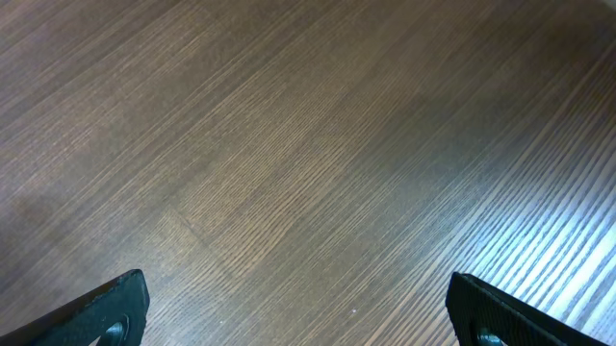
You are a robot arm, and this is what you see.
the spot at pixel (280, 133) depth = 315 millimeters
sensor-to-spot at pixel (324, 86) distance = 325 millimeters
estimated depth of the spot at pixel (344, 301) = 286 millimeters
distance camera to the spot at pixel (554, 138) = 320 millimeters
the spot at pixel (170, 173) depth estimate = 304 millimeters
distance from camera to the spot at pixel (428, 226) = 301 millimeters
depth of the spot at pixel (212, 231) = 295 millimeters
